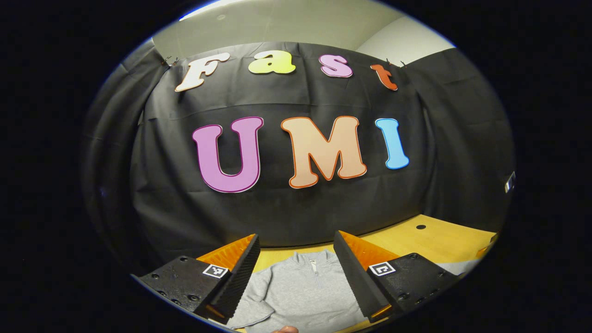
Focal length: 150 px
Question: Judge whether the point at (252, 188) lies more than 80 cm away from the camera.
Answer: no

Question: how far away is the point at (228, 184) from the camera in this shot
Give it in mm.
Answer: 529 mm

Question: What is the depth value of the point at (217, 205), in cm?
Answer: 52.7 cm

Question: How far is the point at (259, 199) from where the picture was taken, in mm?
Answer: 554 mm

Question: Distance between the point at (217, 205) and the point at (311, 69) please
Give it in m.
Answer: 0.851 m

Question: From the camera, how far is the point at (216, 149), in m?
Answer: 0.517 m

